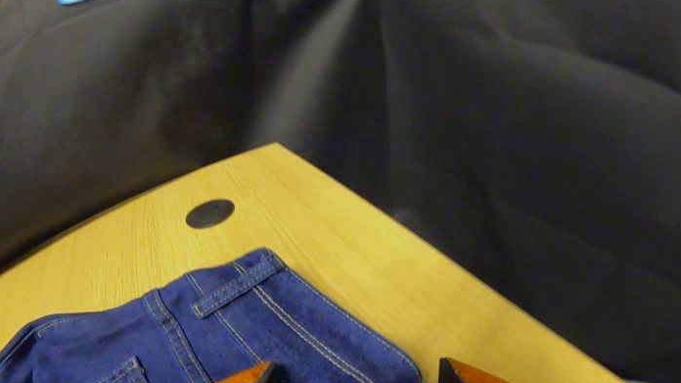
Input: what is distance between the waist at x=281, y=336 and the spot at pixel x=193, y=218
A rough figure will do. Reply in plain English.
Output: As the crow flies, the waist at x=281, y=336 to the spot at pixel x=193, y=218 is 0.21 metres.
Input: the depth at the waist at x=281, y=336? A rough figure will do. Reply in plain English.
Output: From the look of it, the waist at x=281, y=336 is 0.17 metres from the camera.
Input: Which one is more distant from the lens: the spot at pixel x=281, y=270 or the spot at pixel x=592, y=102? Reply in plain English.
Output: Out of the spot at pixel x=281, y=270 and the spot at pixel x=592, y=102, the one further from the camera is the spot at pixel x=592, y=102.
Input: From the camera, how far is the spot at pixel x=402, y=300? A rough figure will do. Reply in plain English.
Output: The estimated depth of the spot at pixel x=402, y=300 from the camera is 0.20 metres.
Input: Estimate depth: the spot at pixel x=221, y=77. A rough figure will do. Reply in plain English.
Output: From the viewpoint of this photo, the spot at pixel x=221, y=77 is 0.37 metres away.
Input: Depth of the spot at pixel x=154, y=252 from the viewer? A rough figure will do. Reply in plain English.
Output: The z-distance from the camera to the spot at pixel x=154, y=252 is 0.28 metres.
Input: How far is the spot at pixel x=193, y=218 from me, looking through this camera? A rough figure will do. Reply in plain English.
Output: In this image, the depth of the spot at pixel x=193, y=218 is roughly 0.32 metres.
